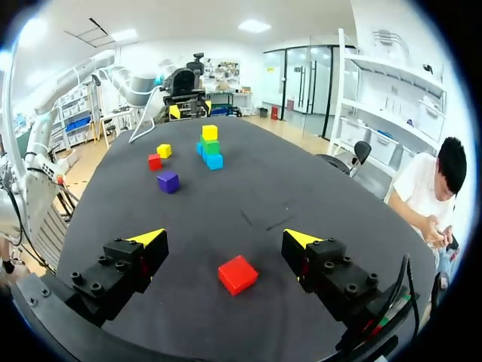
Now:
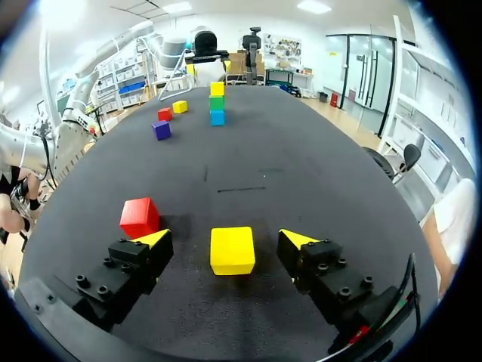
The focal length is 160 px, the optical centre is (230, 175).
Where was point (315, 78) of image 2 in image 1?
[254, 96]
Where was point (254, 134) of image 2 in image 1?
[254, 174]
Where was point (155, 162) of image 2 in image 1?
[187, 219]
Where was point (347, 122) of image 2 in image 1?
[291, 132]
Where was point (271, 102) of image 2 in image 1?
[242, 135]
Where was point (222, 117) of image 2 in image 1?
[221, 161]
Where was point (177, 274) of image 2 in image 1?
[286, 295]
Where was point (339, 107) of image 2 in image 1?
[280, 119]
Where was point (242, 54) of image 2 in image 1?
hidden
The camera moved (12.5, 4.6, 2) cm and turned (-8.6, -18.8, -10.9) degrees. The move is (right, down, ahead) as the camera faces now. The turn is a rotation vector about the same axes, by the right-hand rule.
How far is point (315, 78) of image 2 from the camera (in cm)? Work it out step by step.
Match in image 1: (254, 96)
Lens distortion: too large to triangulate
Depth ≈ 373.9 cm
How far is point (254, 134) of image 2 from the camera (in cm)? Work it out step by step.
Match in image 1: (254, 174)
Lens distortion: small
Corrected for the turn = (254, 174) rotated by (8.6, 18.8, 10.9) degrees = (315, 159)
Parallax in x = 315 − 254 = 61 px
Pixels from centre = 315 − 230 = 85 px
Depth = (focal length × move right − pixels from centre × move ahead) ÷ parallax = (160 × 12.5 − 85 × 2) ÷ 61 = (2000 − 170) ÷ 61 = 1830 ÷ 61 = 30.0 cm
